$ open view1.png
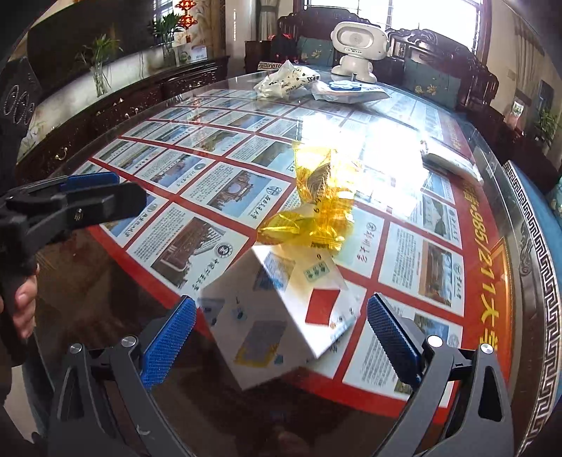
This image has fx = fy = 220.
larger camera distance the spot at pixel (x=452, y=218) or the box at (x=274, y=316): The spot at pixel (x=452, y=218)
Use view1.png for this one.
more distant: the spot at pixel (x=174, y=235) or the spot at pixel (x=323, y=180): The spot at pixel (x=174, y=235)
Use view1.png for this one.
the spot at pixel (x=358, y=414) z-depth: 3.7 in
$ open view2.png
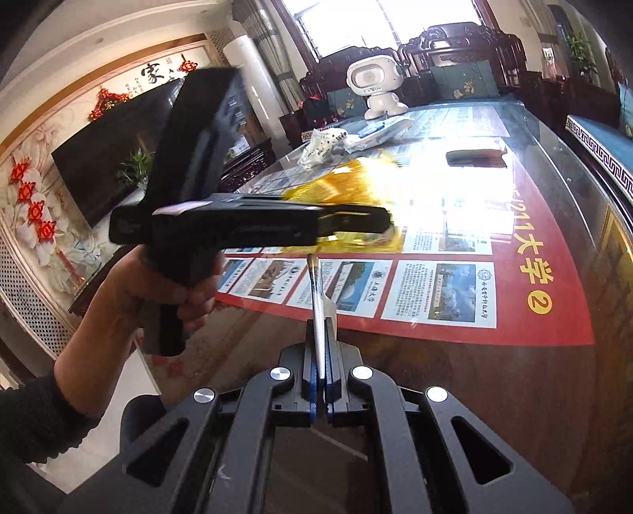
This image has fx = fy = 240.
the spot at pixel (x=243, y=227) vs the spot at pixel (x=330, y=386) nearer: The spot at pixel (x=330, y=386)
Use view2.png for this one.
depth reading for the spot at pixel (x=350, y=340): 7.5 in
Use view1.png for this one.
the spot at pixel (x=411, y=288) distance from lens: 5.9 in
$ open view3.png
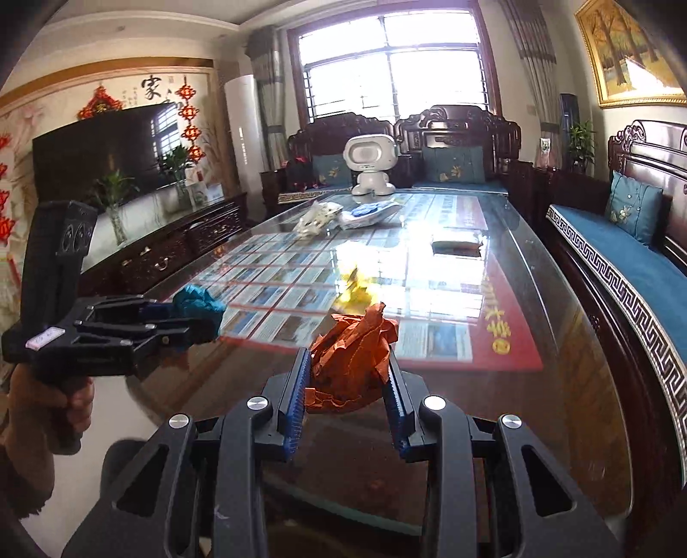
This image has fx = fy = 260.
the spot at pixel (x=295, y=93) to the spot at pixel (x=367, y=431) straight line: 115.5 in
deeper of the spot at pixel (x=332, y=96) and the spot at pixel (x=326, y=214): The spot at pixel (x=332, y=96)
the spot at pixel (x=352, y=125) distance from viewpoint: 81.4 in
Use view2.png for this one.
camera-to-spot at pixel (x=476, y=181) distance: 11.0 in
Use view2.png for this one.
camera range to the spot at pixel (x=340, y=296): 9.1 in
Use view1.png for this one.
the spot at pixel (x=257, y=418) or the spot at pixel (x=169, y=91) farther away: The spot at pixel (x=169, y=91)
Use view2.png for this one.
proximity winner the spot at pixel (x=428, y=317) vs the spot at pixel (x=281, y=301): The spot at pixel (x=428, y=317)
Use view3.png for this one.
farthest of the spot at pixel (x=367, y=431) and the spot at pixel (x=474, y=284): The spot at pixel (x=474, y=284)
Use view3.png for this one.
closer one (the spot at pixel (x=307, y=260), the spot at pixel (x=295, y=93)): The spot at pixel (x=307, y=260)
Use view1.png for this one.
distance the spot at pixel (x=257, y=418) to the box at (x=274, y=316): 2.7 in
